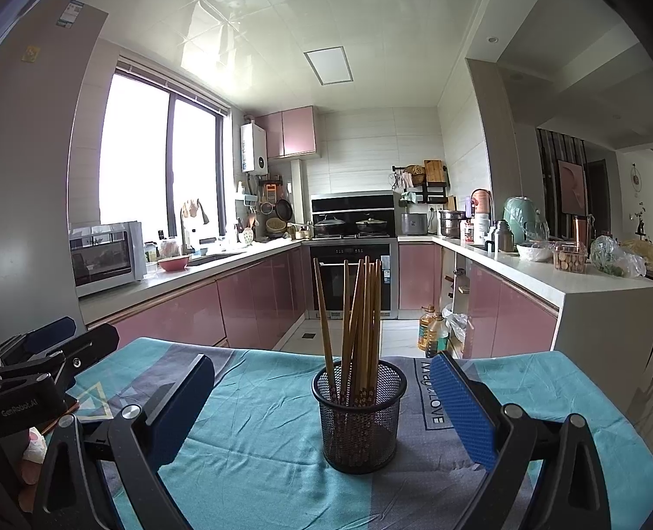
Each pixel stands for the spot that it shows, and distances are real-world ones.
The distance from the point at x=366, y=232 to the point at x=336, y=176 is 0.80 metres.
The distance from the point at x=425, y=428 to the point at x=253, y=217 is 2.48 metres.
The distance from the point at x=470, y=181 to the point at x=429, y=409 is 2.07 metres.
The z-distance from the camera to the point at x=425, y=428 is 0.25 metres.
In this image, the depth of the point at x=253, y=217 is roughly 2.50 metres.
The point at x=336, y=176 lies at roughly 2.83 metres from the camera.
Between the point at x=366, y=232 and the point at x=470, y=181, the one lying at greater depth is the point at x=366, y=232.
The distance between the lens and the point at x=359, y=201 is 2.70 metres.
